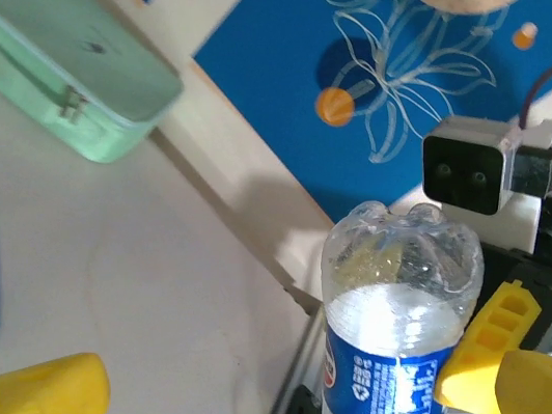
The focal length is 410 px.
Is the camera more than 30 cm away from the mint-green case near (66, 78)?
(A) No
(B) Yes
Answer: B
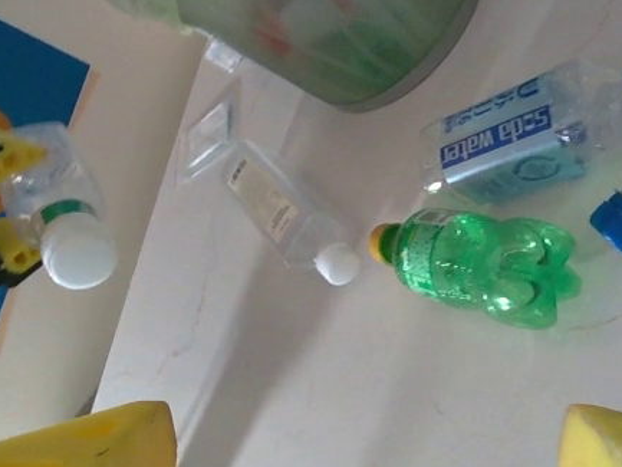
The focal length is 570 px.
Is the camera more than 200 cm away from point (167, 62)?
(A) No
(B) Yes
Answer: A
